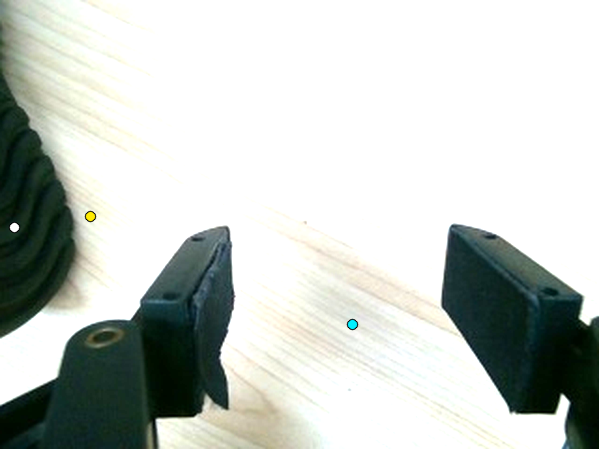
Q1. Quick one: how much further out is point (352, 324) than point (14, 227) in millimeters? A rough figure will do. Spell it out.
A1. thirty-two millimetres

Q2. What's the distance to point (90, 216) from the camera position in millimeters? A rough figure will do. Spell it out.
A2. one hundred forty-nine millimetres

